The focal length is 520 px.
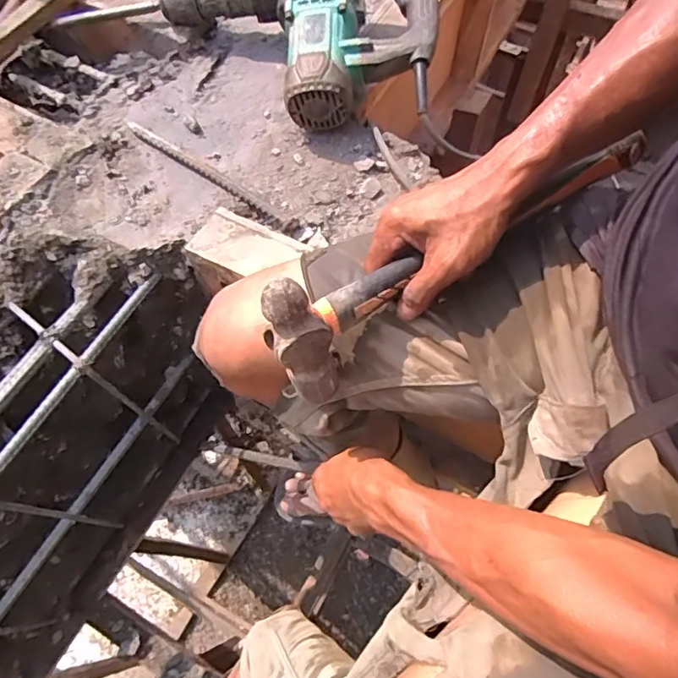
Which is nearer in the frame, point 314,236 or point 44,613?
point 314,236

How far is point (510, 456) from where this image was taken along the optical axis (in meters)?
0.43

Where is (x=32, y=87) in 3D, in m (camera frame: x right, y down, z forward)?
(-0.429, -0.352, 0.730)

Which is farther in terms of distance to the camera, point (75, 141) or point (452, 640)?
point (75, 141)

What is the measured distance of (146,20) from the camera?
73.3 cm

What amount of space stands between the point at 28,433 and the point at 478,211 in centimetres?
48.4

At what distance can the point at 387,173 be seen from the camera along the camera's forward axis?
64.2 centimetres

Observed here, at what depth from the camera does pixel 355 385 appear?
1.508 ft

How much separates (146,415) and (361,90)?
0.52 m

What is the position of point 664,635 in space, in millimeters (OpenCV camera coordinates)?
(157, 143, 252)

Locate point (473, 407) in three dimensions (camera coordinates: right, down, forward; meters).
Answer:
(0.114, 0.058, 0.443)

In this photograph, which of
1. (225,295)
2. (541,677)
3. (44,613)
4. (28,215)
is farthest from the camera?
(44,613)

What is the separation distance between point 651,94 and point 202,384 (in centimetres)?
70.4

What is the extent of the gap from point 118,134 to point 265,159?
19.1 cm

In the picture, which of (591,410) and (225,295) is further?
(225,295)

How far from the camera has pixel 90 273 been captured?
0.59 metres

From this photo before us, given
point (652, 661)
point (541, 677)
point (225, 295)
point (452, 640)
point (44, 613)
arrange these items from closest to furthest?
point (652, 661)
point (541, 677)
point (452, 640)
point (225, 295)
point (44, 613)

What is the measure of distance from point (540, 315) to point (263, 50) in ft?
1.88

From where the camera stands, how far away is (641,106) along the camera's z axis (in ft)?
1.20

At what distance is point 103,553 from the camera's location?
0.79 m

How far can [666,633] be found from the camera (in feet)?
0.83

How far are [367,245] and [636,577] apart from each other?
32.3 centimetres

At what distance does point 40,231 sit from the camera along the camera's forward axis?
0.59 m
